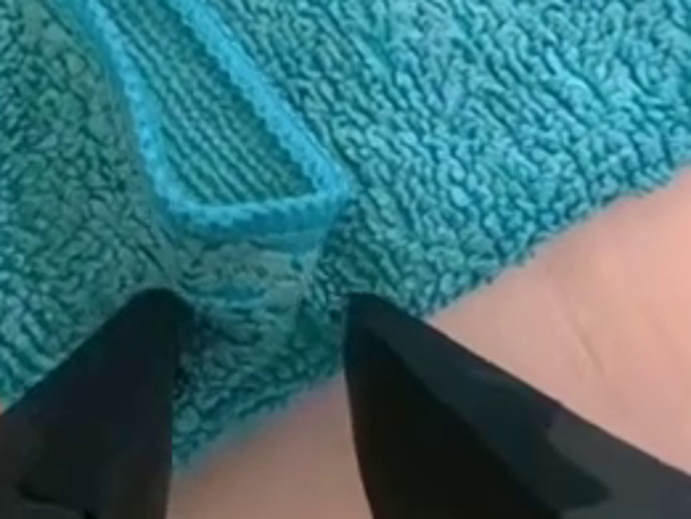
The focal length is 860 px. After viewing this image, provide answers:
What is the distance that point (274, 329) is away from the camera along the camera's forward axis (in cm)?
11.8

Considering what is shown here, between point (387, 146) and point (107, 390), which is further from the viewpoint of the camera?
point (387, 146)

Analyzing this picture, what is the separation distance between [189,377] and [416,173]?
0.137 feet

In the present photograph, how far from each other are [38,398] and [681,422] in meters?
0.092

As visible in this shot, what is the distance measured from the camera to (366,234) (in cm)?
12.0

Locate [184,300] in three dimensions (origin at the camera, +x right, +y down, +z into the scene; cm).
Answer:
(-2.2, 0.6, 11.6)

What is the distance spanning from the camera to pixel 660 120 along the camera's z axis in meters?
0.128

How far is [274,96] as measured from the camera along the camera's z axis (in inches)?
4.64

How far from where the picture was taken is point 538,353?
0.416 feet

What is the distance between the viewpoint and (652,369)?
0.426 feet

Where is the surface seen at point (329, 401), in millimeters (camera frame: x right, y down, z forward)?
(-3, 19, 122)

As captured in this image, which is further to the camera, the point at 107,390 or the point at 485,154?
the point at 485,154

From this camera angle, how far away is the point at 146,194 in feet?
0.377

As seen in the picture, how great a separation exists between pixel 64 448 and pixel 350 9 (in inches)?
3.08

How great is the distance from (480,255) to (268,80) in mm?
38

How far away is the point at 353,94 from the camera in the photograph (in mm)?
121

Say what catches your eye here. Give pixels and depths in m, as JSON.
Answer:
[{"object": "folded strip", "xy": [244, 221], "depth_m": 0.114}]
